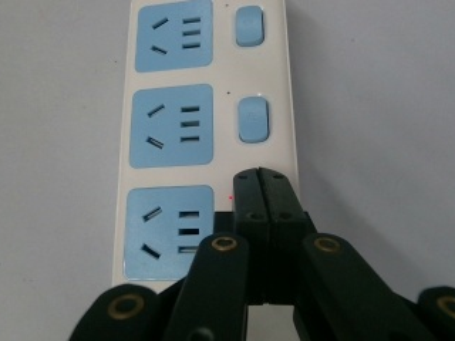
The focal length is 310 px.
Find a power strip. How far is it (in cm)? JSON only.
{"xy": [208, 128], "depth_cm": 12.1}
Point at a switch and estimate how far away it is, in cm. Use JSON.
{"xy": [249, 14], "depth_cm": 12.9}
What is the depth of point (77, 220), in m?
0.15
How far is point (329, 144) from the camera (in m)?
0.14
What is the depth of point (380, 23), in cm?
15.1
